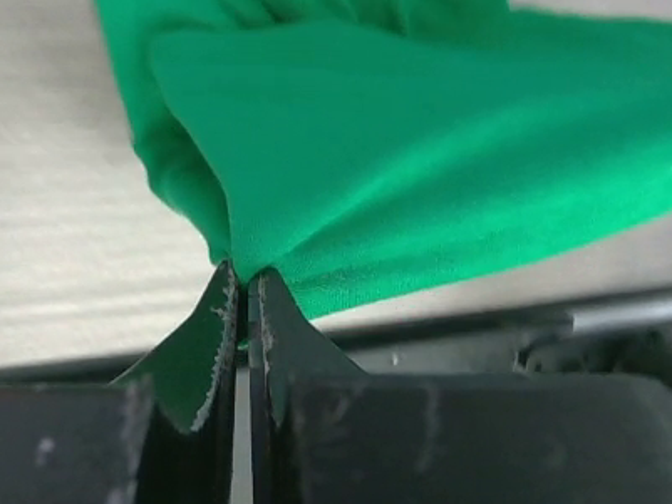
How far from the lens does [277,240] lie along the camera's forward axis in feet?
0.479

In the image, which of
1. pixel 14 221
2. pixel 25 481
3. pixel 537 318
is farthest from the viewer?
pixel 537 318

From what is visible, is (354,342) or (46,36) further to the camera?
(354,342)

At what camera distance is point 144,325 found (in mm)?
334

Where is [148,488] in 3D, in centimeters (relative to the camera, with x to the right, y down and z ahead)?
(-1.2, 1.5, 4.3)

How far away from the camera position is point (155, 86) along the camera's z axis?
28.0cm

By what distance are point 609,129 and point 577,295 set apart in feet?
0.937

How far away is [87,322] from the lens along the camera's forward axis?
32.0 cm

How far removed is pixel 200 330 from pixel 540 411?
7.5 centimetres

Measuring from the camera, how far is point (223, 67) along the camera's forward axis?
0.254m

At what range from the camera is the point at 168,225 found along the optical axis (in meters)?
0.320

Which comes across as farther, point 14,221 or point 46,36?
point 14,221

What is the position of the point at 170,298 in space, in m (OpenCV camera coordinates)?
(-0.086, 0.024, 0.335)

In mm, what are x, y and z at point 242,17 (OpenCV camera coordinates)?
(-43, -107, 290)

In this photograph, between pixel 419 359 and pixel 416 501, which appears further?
pixel 419 359

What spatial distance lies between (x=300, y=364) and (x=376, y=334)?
311mm

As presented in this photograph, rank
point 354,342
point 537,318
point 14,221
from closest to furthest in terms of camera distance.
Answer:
point 14,221
point 354,342
point 537,318

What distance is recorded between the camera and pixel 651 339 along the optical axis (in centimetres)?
48.0

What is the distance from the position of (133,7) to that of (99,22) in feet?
0.054

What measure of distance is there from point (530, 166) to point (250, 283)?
0.089m

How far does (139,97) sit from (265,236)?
167 millimetres

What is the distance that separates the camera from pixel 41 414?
32mm

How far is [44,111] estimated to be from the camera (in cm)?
27.4
